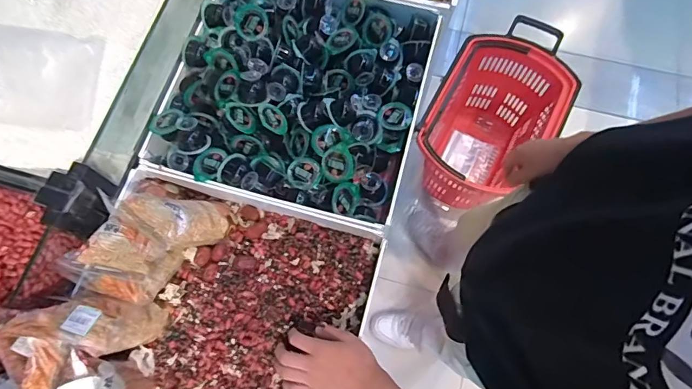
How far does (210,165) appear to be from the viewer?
2.205 ft

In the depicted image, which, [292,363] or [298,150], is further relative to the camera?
[298,150]

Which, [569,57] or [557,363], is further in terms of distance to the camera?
[569,57]

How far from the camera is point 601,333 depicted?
286 mm

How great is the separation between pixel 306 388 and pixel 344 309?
0.420ft

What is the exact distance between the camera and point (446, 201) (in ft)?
4.69

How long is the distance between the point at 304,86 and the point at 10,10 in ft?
1.45

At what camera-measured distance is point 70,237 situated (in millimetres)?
589

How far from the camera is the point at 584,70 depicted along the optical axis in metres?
1.68

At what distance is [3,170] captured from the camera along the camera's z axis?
1.847 feet

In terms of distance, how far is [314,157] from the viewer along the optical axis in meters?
0.73

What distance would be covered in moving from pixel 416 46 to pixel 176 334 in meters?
0.60

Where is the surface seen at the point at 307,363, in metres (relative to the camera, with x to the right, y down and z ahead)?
(-0.050, 0.219, 0.567)

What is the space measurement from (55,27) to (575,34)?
2150 mm

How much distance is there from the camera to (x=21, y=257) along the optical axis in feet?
1.76

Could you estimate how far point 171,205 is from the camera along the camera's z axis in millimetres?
594

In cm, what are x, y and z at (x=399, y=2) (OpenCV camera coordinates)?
(9.5, -34.4, 77.7)

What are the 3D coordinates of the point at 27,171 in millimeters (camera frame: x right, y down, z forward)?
(-424, -31, 564)

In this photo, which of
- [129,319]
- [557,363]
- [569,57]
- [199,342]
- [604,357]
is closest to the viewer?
[604,357]

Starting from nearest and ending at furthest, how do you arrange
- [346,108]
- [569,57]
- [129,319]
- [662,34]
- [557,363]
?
[557,363] → [129,319] → [346,108] → [569,57] → [662,34]

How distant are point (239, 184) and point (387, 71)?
319 millimetres

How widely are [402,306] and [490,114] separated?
2.455ft

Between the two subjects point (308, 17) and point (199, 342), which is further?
point (308, 17)
